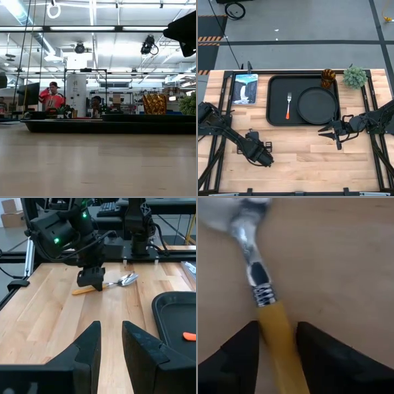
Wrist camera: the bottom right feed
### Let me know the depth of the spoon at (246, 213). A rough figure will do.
~9 cm

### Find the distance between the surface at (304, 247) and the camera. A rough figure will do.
~10 cm

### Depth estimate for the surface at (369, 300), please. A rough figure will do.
~11 cm

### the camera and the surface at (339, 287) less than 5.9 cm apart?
nope

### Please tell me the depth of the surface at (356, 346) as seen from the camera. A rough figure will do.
~11 cm

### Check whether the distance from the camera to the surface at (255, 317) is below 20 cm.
yep

